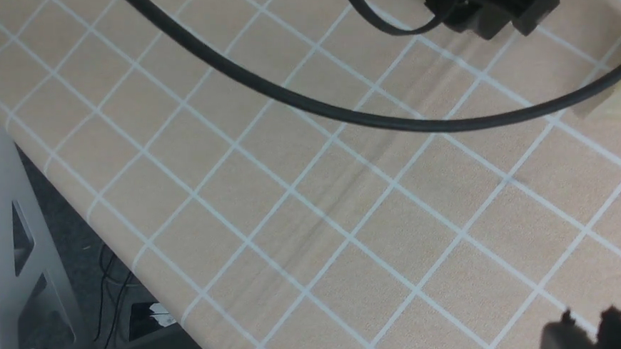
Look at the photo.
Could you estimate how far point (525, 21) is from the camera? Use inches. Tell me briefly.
In this image, the depth of point (525, 21) is roughly 11 in.

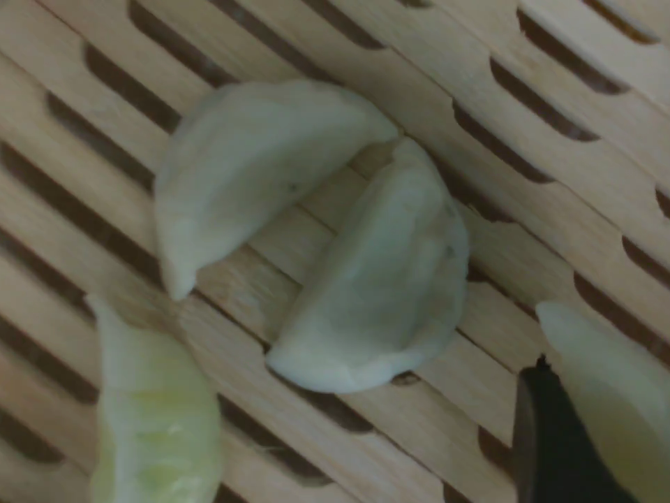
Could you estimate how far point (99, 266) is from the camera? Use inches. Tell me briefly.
In this image, the depth of point (99, 266) is roughly 6 in.

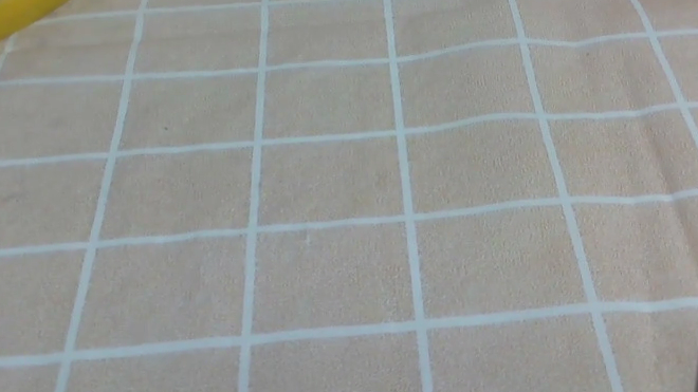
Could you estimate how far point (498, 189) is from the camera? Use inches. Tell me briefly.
In this image, the depth of point (498, 189) is roughly 12 in.

